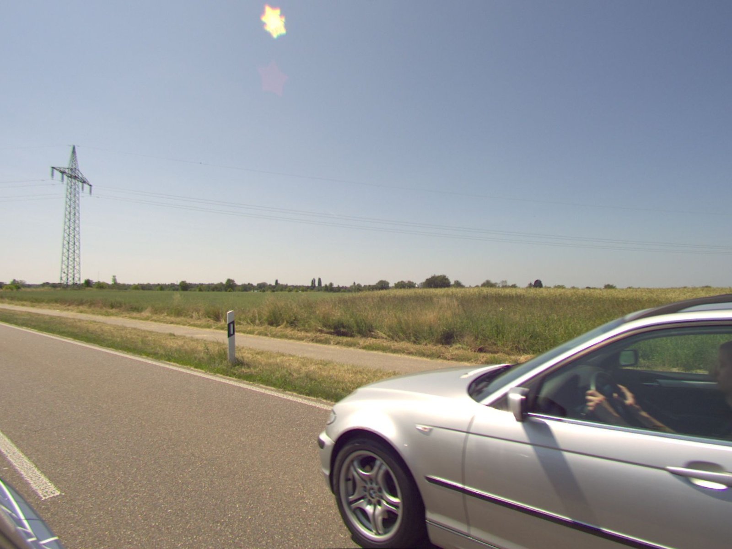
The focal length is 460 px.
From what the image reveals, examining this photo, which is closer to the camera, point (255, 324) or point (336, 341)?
point (336, 341)

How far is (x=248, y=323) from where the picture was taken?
19.5 m

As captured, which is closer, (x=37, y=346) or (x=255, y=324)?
(x=37, y=346)

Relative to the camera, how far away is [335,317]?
15449 mm

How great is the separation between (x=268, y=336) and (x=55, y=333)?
6530 mm

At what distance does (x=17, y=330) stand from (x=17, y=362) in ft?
28.0

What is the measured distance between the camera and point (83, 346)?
448 inches

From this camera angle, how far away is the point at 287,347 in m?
13.4

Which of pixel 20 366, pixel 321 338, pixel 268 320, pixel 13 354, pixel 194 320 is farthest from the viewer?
pixel 194 320

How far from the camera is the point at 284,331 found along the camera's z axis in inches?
658

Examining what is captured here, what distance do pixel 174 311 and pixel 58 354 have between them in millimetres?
14583

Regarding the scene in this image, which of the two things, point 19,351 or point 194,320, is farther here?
point 194,320

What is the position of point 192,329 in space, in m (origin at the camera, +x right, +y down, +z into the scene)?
(-7.35, 2.23, 19.17)

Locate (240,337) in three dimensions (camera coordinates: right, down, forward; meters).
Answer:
(-4.51, 2.15, 16.16)

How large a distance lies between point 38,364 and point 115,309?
79.4ft

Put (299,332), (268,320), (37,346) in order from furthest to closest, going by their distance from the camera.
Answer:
(268,320) → (299,332) → (37,346)

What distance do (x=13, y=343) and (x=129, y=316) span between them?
47.1 feet

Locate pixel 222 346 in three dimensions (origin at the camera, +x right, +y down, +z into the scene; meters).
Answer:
(-4.01, 1.91, 12.58)

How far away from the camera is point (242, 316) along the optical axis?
20500 mm

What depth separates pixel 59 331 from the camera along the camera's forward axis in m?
14.5

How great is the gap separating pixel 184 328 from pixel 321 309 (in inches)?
239

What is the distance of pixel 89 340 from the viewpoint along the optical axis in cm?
1226

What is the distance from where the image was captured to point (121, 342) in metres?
11.8
